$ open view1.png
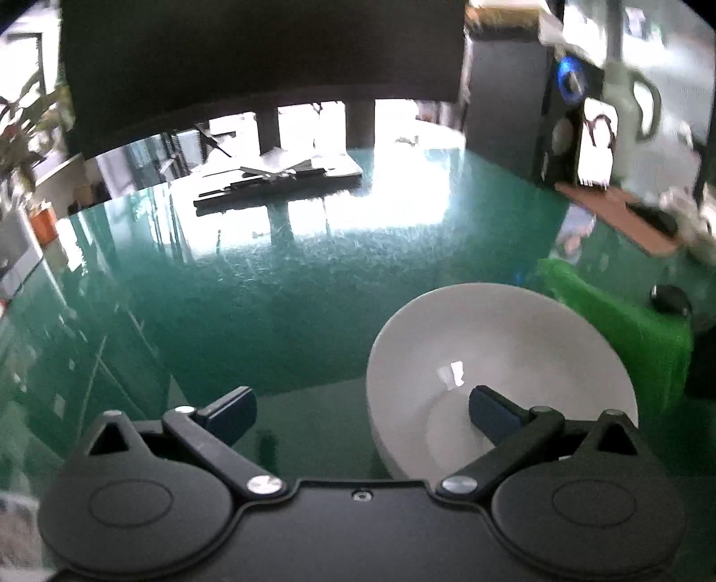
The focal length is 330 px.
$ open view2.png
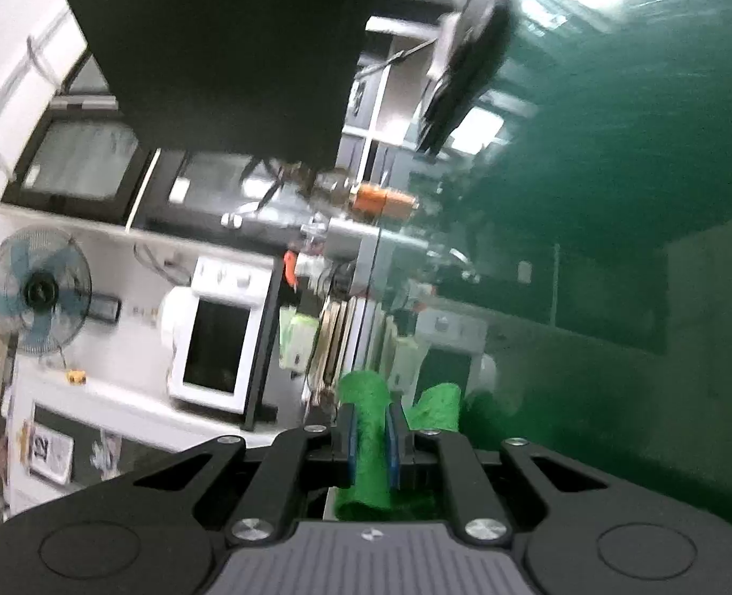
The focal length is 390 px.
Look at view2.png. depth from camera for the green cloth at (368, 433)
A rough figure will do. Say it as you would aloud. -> Five inches
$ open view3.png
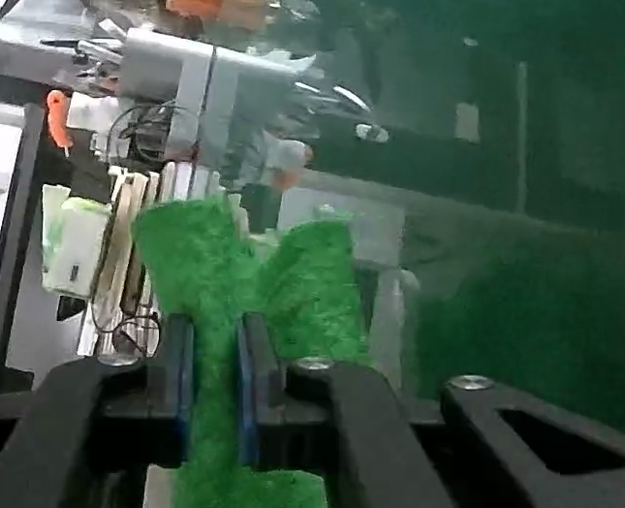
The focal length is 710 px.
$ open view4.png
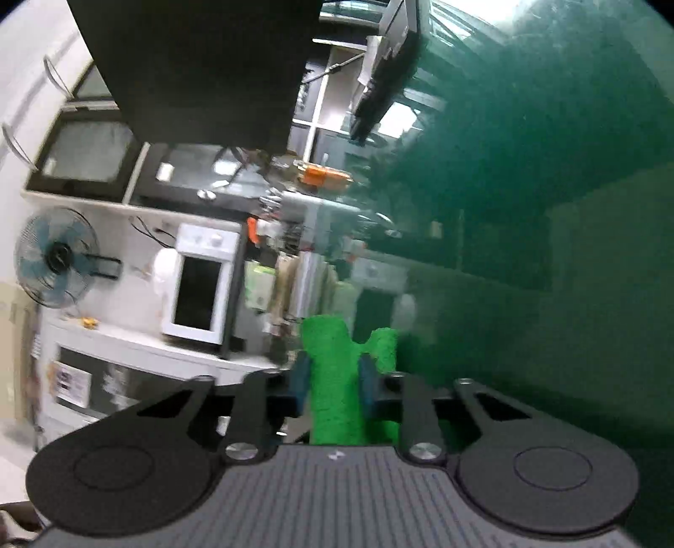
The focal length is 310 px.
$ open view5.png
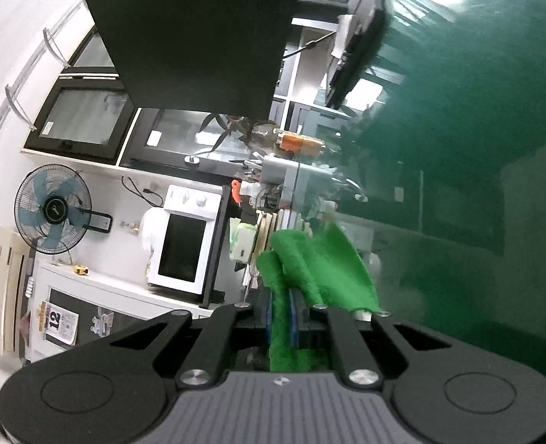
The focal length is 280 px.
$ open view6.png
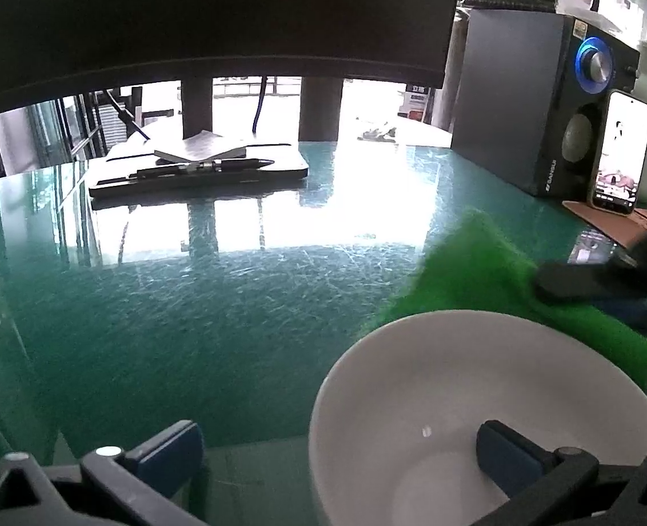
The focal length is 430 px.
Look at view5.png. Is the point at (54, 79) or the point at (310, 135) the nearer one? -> The point at (310, 135)
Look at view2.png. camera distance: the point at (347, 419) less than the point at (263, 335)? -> Yes
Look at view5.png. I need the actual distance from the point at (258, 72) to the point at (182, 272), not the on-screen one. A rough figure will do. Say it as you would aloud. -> Thirty-five inches
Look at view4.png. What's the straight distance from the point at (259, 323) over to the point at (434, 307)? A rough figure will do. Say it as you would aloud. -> Fifty-two inches
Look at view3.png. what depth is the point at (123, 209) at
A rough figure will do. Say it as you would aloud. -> Twenty-seven inches
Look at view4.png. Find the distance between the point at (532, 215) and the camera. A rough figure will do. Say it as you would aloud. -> Four inches
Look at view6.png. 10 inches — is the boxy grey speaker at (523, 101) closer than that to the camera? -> No
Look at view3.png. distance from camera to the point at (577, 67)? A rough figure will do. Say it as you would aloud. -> Six inches
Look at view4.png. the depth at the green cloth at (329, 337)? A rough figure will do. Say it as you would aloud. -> Six inches
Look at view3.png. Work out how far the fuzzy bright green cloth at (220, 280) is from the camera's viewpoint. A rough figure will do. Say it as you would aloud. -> Six inches
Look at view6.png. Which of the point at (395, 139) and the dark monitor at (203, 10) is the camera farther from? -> The point at (395, 139)
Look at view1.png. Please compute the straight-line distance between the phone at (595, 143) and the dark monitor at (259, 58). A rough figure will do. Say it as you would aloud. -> Twenty inches
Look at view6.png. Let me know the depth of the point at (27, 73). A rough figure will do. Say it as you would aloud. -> Thirteen inches
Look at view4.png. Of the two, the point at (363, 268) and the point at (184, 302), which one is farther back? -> The point at (184, 302)
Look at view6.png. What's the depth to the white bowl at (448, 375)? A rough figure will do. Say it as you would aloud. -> Six inches
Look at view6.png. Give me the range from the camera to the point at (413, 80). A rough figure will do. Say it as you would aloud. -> Seventeen inches
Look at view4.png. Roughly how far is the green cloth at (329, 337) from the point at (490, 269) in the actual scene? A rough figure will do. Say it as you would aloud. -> Three inches
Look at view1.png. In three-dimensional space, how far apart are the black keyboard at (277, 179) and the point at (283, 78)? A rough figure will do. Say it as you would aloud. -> Five inches
